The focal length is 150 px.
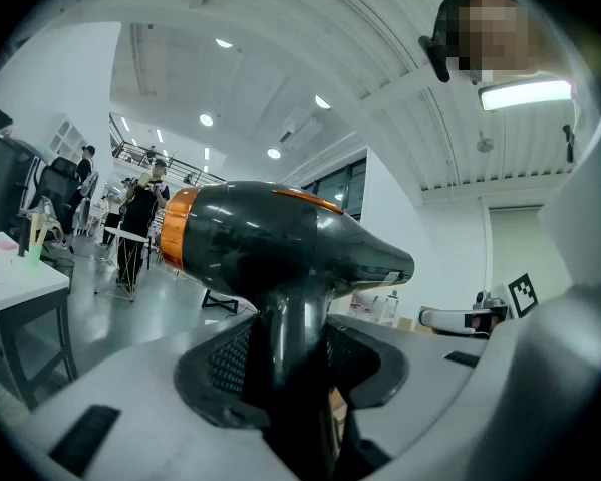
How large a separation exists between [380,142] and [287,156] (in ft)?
17.973

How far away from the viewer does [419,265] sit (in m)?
2.076

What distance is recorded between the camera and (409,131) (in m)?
1.333

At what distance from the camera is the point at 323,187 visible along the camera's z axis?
18.415ft

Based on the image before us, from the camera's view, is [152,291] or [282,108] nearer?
[152,291]

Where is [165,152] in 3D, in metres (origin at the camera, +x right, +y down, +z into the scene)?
(-5.772, -3.879, 4.505)

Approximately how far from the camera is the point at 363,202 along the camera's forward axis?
11.078 ft

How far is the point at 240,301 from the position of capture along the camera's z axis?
2.383 m

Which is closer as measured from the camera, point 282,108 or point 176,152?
point 282,108

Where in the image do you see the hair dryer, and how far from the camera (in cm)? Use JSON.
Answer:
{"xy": [272, 240], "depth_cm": 8.3}

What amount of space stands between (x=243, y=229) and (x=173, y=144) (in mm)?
8034

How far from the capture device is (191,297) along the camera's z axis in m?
1.787

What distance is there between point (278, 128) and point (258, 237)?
6.463 m

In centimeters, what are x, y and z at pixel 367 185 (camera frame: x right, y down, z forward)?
(163.2, -132.9, 339.7)

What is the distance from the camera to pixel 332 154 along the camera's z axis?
15.402 ft

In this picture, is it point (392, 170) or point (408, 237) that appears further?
point (408, 237)

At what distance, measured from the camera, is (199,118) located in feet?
13.701

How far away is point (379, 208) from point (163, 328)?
12.566 ft
